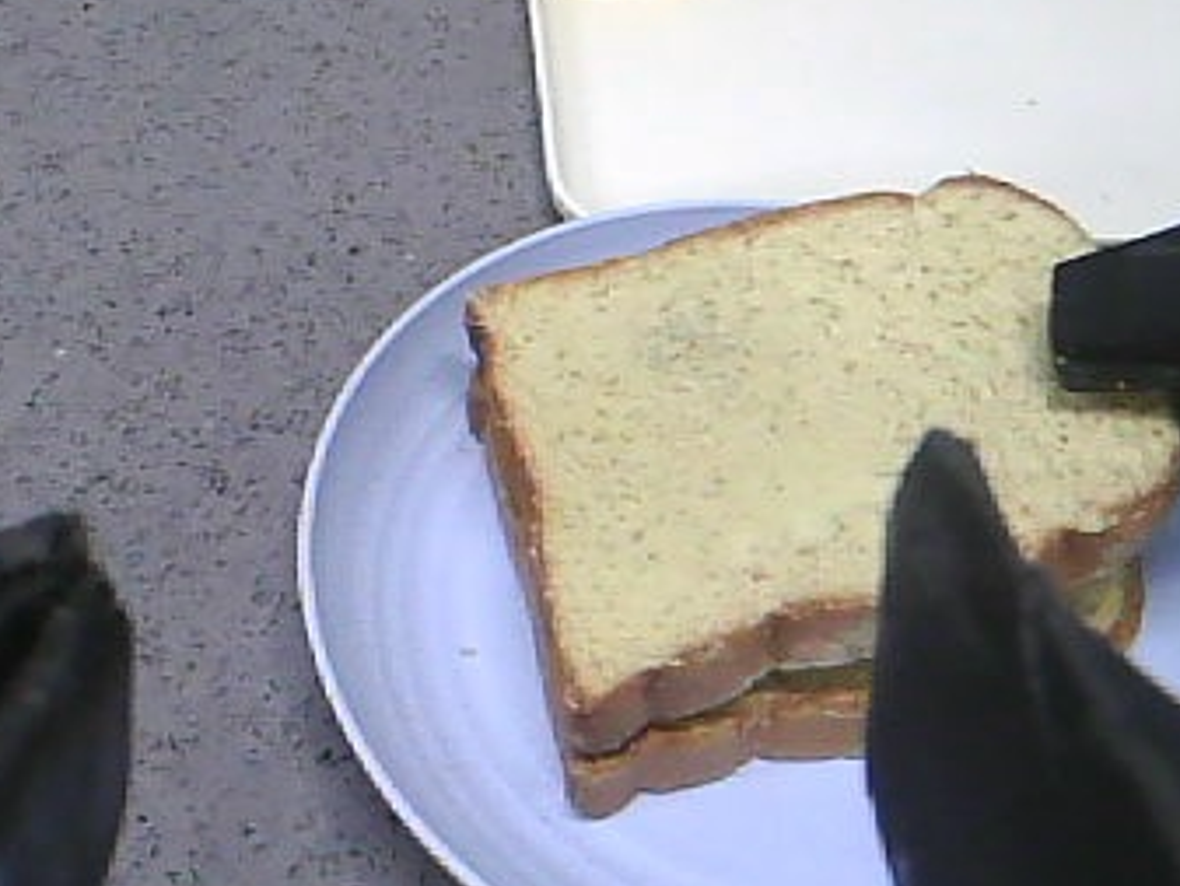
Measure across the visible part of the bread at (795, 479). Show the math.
Physical span ≈ 12.9 cm
Opposite edges: (516, 554), (1098, 399)
Apparent span = √((1098 - 516)² + (554 - 399)²) = 602 px
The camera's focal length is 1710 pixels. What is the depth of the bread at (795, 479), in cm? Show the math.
Distance = focal length · physical span / apparent span = 1710 · 12.9 / 602 = 36.6 cm
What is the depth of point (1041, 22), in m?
0.59
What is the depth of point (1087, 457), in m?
0.36
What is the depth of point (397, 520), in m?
0.40
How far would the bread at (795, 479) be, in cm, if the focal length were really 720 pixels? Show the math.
Distance = focal length · physical span / apparent span = 720 · 12.9 / 602 = 15.4 cm
